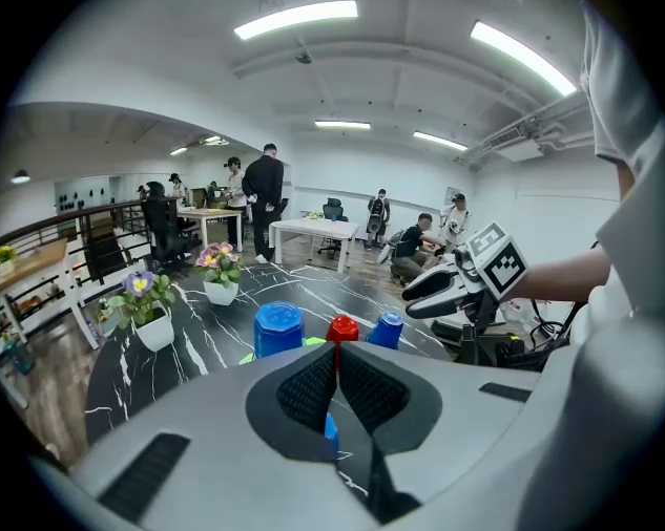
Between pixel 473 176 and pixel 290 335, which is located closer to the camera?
pixel 290 335

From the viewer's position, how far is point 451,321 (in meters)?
1.142

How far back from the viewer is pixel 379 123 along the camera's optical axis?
9.956 ft

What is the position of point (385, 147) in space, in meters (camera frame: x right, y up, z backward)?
(1.438, 3.267, -3.662)

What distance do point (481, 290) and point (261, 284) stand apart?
1.756 ft

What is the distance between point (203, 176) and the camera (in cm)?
362.9

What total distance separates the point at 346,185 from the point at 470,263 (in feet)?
15.432

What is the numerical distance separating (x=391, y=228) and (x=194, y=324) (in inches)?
186.76

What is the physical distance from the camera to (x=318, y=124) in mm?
2981

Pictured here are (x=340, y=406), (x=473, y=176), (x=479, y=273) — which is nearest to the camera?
(x=479, y=273)

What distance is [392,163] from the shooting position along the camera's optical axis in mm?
3788

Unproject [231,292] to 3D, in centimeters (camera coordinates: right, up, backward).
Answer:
(-25.4, -6.8, -36.0)

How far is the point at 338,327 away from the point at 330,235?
1.269 metres

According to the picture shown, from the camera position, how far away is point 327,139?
12.787 ft

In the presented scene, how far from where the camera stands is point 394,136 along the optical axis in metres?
3.441

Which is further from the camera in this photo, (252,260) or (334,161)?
(334,161)

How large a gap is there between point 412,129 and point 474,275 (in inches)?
182.94

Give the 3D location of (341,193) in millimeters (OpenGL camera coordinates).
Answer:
(273, 2106, -4394)

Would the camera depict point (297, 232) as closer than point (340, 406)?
No

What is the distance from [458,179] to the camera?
11.370 feet

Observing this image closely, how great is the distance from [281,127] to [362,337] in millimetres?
5007

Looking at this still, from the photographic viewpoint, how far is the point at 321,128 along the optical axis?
11.997 ft

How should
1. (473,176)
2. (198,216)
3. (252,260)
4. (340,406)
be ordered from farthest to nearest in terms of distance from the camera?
(473,176) → (252,260) → (198,216) → (340,406)
